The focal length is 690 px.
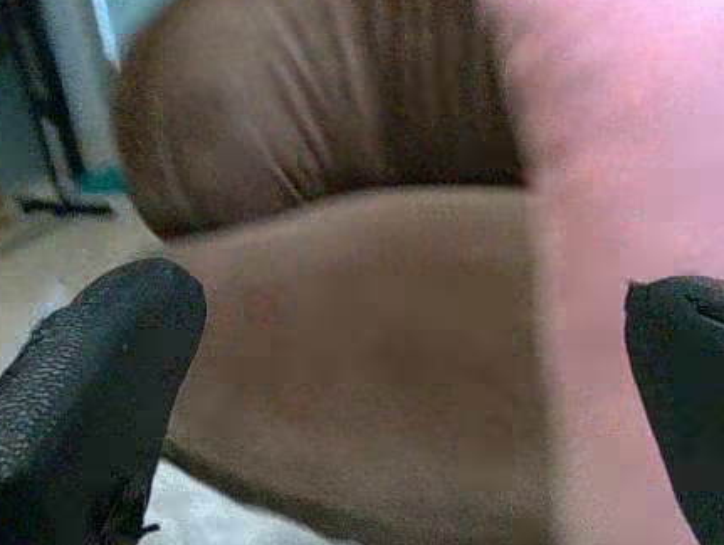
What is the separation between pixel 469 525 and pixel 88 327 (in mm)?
362

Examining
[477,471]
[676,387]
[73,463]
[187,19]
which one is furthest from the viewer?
[187,19]

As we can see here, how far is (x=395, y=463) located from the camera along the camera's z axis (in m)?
0.429

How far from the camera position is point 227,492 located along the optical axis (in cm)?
47.7

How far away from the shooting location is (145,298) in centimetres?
8.5

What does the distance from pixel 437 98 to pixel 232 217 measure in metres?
0.287

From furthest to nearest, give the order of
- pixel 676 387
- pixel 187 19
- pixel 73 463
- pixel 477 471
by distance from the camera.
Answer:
1. pixel 187 19
2. pixel 477 471
3. pixel 676 387
4. pixel 73 463

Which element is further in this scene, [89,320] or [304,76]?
[304,76]

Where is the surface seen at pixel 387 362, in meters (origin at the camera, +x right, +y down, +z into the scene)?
(0.018, 0.064, 0.490)

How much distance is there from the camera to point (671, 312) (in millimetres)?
92

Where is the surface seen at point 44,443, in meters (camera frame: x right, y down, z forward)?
(-0.029, 0.015, 0.062)

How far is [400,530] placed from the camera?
1.355ft

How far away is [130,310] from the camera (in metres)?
0.080

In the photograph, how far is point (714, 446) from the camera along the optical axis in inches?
3.26

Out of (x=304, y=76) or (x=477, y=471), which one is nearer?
(x=477, y=471)

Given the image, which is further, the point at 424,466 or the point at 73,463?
the point at 424,466

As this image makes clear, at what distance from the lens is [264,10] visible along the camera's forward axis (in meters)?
0.808

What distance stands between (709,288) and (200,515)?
388mm

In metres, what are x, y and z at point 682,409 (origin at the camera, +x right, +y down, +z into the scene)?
(0.041, 0.018, 0.089)

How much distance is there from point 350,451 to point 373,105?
515 millimetres

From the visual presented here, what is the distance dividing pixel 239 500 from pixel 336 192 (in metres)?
0.474

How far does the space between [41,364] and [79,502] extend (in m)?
0.014

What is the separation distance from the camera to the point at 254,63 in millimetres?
795
